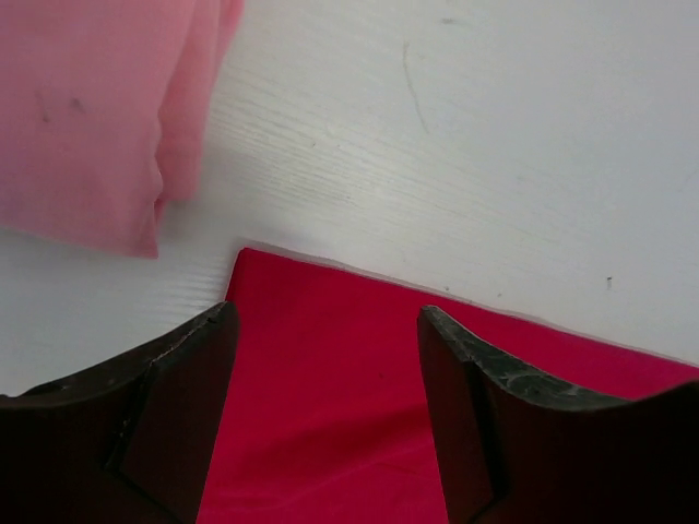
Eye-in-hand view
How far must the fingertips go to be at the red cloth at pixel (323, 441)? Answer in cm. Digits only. 11.1
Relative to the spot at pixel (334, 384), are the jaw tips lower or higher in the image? higher
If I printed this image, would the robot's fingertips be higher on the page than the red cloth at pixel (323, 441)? yes
